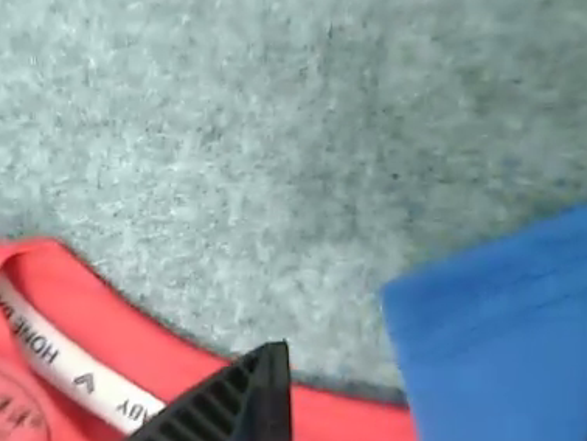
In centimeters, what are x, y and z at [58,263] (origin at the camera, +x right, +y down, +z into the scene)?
(-5.1, 0.9, 15.5)

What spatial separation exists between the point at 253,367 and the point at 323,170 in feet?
0.150

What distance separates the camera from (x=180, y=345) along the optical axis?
0.515 ft

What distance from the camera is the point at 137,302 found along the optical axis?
0.155 metres

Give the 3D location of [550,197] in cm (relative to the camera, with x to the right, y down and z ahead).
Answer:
(5.3, -0.5, 14.2)

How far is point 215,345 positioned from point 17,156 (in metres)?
0.058

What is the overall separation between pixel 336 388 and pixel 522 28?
0.085 m

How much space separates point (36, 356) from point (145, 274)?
30 millimetres

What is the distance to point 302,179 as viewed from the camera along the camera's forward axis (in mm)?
147

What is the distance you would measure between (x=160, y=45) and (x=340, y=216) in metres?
0.051

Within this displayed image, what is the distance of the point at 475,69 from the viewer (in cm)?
14.0

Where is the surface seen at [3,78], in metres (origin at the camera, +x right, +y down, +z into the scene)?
(-0.060, -0.029, 0.151)

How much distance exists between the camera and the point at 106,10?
0.480ft

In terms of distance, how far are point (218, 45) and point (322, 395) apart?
0.256 ft

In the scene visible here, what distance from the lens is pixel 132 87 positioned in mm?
148

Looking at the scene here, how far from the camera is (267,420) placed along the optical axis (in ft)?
0.390

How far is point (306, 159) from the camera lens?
147 millimetres

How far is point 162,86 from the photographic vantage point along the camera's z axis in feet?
0.484
